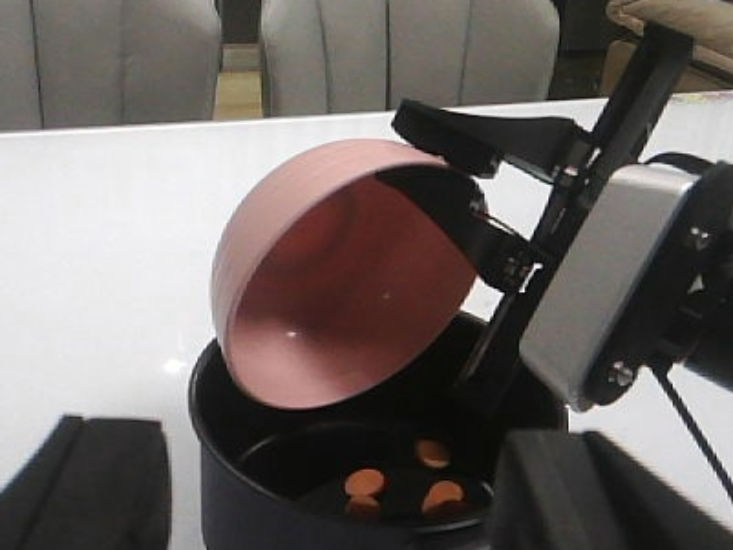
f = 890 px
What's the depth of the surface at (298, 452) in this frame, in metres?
about 0.491 metres
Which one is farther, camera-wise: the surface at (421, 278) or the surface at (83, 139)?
the surface at (83, 139)
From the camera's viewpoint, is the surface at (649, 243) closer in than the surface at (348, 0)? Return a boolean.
true
